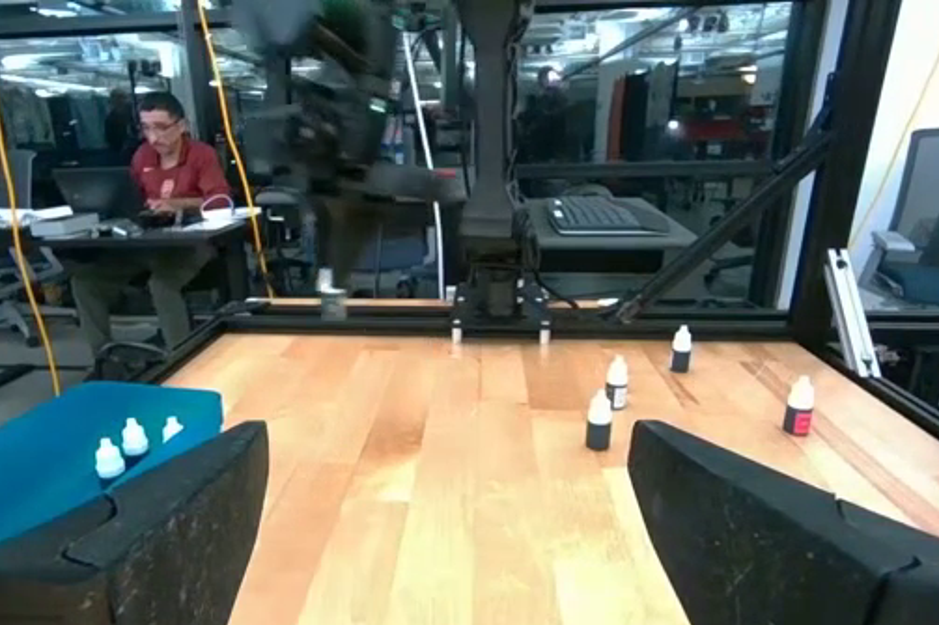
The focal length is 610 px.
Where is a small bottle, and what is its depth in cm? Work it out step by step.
Location: (799, 403)
Edge pixels: (794, 435), (806, 377)
Size in the image = sqrt((806 - 794)^2 + (435 - 377)^2) = 59 px
Physical size: about 5.0 cm
Distance = focal length * physical size / size in the image = 610 * 5.0 / 59 = 51.7 cm
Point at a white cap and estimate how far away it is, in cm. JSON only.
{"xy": [111, 465], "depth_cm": 41.0}
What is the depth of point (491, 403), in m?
0.573
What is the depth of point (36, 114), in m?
3.238
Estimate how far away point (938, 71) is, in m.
1.429
